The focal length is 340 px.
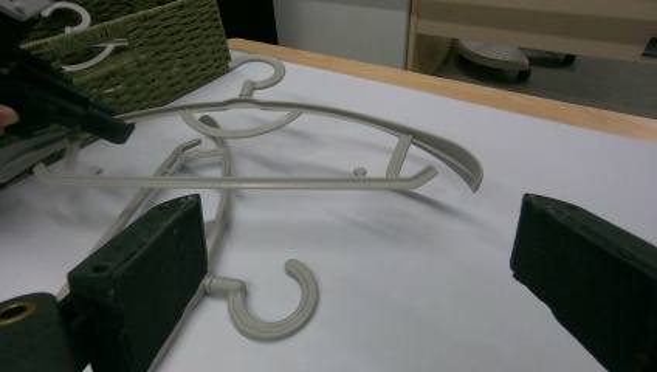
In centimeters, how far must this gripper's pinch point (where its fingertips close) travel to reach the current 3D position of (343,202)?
20.0

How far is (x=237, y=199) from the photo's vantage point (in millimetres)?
326

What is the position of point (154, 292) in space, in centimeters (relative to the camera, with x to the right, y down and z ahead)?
(-3.5, 2.2, 6.8)

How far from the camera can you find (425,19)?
1402 mm

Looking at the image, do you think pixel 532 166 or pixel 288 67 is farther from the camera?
pixel 288 67

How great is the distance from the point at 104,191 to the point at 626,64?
7.671 ft

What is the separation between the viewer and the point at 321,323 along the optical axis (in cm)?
22.8

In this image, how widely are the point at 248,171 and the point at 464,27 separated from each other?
1316 mm

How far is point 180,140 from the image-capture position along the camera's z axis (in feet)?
1.353

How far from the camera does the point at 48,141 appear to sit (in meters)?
0.326

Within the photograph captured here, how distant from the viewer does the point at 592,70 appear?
5.622 feet

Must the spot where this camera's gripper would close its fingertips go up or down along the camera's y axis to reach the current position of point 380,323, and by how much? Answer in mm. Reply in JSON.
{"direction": "down", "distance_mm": 85}

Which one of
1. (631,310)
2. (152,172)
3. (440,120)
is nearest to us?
(631,310)

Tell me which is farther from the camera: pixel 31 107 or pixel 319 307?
pixel 31 107

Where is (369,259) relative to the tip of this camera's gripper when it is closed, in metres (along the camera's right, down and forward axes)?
(0.024, 0.051, 0.151)

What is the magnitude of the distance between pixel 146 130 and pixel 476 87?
0.460 metres

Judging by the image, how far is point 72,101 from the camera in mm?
305

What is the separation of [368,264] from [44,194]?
347mm

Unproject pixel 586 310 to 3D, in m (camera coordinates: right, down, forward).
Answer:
(0.053, 0.026, 0.069)

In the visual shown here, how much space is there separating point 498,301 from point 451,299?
3.1 cm

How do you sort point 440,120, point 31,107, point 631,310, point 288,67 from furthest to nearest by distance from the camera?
point 288,67 > point 440,120 > point 31,107 > point 631,310

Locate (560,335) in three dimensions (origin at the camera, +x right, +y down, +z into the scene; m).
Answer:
(0.145, 0.094, 0.209)

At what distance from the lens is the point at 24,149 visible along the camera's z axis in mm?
324

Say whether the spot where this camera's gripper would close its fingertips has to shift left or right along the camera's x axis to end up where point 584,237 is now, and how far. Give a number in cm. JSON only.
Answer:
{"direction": "right", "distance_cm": 4.4}

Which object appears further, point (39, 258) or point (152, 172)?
point (152, 172)

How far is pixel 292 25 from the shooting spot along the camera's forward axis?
5.640 ft

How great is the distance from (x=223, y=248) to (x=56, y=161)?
0.272 meters
